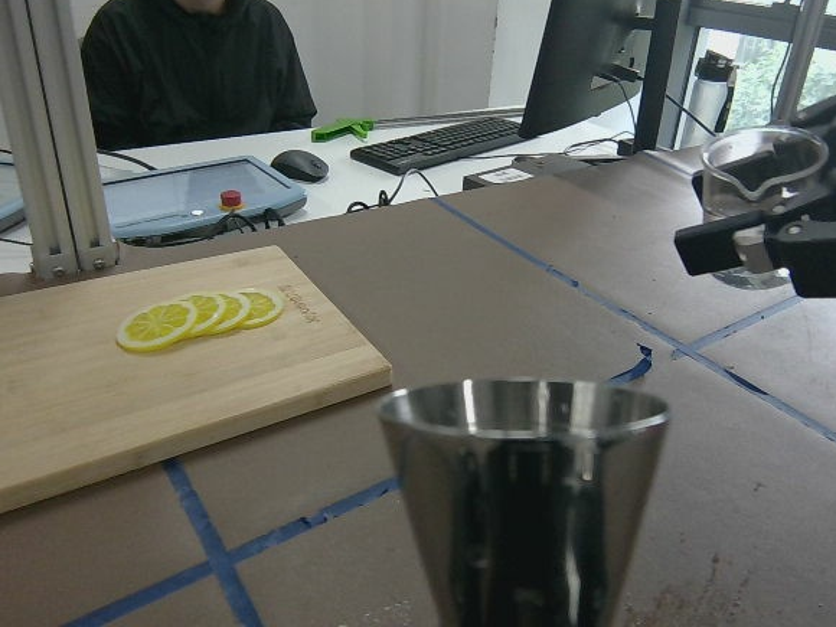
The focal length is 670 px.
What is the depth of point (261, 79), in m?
1.621
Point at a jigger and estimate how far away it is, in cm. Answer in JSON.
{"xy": [523, 474], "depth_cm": 9.8}
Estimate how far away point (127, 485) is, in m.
0.399
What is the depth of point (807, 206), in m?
0.248
